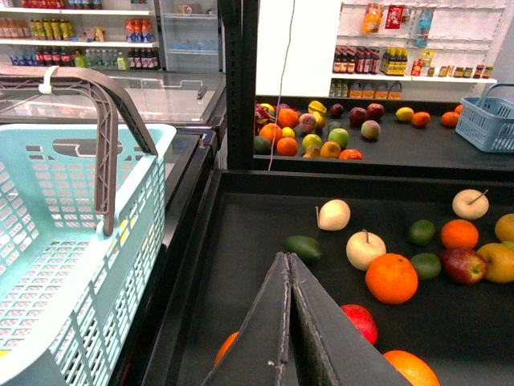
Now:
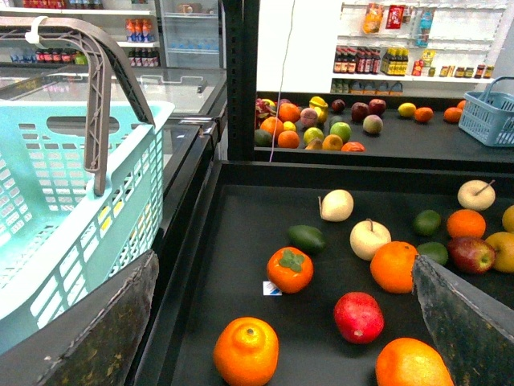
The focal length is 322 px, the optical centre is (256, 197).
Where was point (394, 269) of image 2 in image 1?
[388, 281]
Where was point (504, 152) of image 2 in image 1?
[500, 158]
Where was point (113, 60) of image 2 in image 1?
[119, 103]
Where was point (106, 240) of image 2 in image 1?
[113, 269]
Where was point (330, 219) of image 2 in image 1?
[327, 228]
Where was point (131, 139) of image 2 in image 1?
[136, 173]
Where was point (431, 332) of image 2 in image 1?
on the gripper
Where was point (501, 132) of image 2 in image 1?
[497, 138]
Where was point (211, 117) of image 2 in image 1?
[211, 126]
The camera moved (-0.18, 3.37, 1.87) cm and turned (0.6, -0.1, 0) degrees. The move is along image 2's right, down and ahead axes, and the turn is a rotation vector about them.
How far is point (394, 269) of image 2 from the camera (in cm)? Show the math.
In image 1: (388, 281)
Lens distortion: small
With the camera's turn undone = (388, 281) rotated by (-0.6, 0.1, 0) degrees = (389, 285)
Shift in y = 285 − 269 = 16 px
Pixels from centre = 285 − 197 = 88 px
Depth = (focal length × move down − pixels from centre × move ahead) ÷ shift = (322 × 3.37 − 88 × 1.87) ÷ 16 = (1085.14 − 164.56) ÷ 16 = 920.58 ÷ 16 = 57.5 cm
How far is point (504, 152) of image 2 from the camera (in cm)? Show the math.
In image 1: (500, 158)
Lens distortion: small
With the camera's turn undone = (500, 158) rotated by (-0.6, 0.1, 0) degrees = (501, 161)
Shift in y = 161 − 152 = 9 px, too small to triangulate
Estimated depth ≈ 123.9 cm
